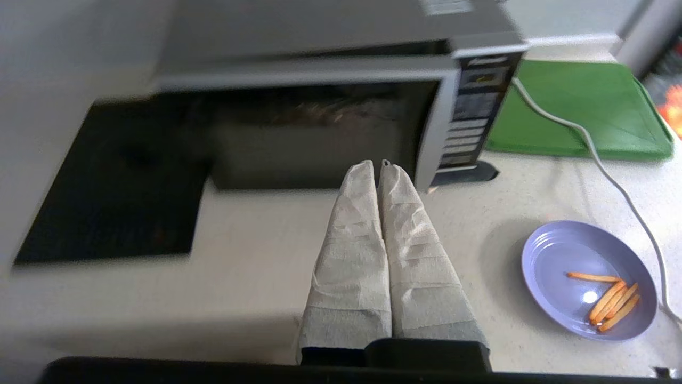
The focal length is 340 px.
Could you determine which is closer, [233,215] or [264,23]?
[264,23]

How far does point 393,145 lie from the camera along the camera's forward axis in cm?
52.9

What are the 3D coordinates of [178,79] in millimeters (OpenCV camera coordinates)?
(-208, -145, 433)

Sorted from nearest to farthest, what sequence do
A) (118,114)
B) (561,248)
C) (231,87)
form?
1. (231,87)
2. (561,248)
3. (118,114)

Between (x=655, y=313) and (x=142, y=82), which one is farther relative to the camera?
(x=142, y=82)

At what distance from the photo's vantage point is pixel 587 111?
2.337 ft

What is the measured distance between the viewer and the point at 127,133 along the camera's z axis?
774 mm

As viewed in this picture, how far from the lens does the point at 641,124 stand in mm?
687

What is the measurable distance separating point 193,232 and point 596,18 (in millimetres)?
1007

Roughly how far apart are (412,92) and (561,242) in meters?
0.382

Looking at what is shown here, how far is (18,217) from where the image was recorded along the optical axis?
0.672 metres

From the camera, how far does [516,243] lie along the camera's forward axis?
0.585 meters

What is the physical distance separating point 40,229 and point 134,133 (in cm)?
26.1

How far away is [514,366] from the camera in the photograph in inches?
19.06

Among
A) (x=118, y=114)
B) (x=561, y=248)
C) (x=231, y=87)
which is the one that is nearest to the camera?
(x=231, y=87)

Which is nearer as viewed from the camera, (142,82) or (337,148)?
(337,148)

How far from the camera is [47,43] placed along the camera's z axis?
72.8 cm

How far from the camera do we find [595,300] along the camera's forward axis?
0.528 metres

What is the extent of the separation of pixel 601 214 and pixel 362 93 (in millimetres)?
494

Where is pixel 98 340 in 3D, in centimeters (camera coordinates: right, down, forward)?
(-38.2, 22.8, 53.1)

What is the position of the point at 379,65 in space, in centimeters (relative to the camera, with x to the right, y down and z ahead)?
(4.5, -15.6, 42.0)

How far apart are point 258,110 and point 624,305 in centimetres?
61.2

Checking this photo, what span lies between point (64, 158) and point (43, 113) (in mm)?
180
